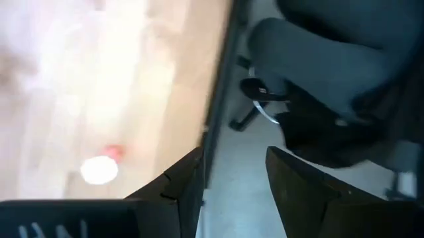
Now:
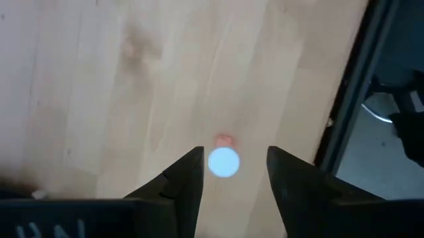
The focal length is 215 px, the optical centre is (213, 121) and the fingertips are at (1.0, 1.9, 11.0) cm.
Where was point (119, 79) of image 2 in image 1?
out of view
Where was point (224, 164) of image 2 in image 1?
[101, 173]
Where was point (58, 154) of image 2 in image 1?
out of view
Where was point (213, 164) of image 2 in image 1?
[86, 174]
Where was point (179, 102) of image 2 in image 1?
[59, 117]
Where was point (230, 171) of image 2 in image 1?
[106, 179]
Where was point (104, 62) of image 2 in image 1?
out of view
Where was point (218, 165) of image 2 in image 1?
[92, 174]
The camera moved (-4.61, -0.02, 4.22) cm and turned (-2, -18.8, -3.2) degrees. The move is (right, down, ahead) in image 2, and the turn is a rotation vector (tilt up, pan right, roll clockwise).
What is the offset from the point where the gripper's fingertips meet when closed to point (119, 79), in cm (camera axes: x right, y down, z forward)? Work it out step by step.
In image 1: out of view, so can't triangulate
Depth by eye ≈ 22.9 cm
Right of the camera = (x - centre x) * depth / focal length = (119 - 213) * 22.9 / 215 = -10.0 cm
Down from the camera = (y - centre y) * depth / focal length = (79 - 121) * 22.9 / 215 = -4.5 cm
From the fingertips = (right, down, depth) - fingertips = (-10.0, -4.5, 22.9) - (1.0, 1.9, 11.0) = (-11.0, -6.4, 11.9) cm
Between the fingers? no
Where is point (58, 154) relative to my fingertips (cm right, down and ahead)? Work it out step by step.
In image 1: out of view, so can't triangulate
Depth by eye ≈ 24.5 cm
Right of the camera ≈ -17.9 cm
Down from the camera ≈ 3.8 cm
From the fingertips = (right, down, depth) - fingertips = (-17.9, 3.8, 24.5) - (1.0, 1.9, 11.0) = (-18.9, 1.9, 13.5) cm
Between the fingers? no
